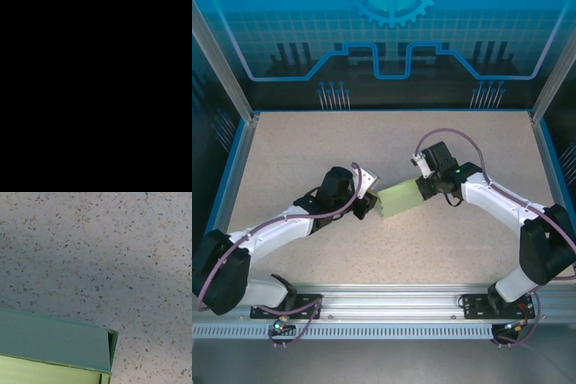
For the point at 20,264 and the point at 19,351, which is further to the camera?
the point at 20,264

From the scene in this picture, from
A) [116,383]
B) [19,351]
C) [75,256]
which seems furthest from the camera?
[75,256]

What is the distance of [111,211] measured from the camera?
231mm

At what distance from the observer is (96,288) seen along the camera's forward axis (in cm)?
21.6

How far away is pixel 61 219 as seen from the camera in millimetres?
228

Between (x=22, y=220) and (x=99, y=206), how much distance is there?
68 millimetres

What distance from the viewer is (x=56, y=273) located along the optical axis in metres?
0.22

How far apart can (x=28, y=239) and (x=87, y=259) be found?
2.07 inches

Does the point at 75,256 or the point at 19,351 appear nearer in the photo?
the point at 19,351

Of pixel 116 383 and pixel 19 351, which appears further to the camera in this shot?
pixel 116 383

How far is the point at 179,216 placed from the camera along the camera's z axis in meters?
0.23

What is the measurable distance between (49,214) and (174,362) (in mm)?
163

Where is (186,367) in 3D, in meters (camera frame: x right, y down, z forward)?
(0.074, 0.065, 0.205)

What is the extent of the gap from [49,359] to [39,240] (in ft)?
0.52

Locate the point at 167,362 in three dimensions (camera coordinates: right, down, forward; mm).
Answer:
(58, 61, 206)

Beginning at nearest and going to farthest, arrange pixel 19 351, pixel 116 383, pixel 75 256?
pixel 19 351 < pixel 116 383 < pixel 75 256

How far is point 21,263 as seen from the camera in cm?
21.8

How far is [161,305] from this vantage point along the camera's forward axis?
216 millimetres

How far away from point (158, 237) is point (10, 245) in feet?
0.42

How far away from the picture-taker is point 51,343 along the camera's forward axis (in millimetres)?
93

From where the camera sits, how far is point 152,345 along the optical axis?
208 mm

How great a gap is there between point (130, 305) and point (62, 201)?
0.11 meters

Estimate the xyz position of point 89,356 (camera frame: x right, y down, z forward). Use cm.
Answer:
(-0.2, 2.3, 8.5)
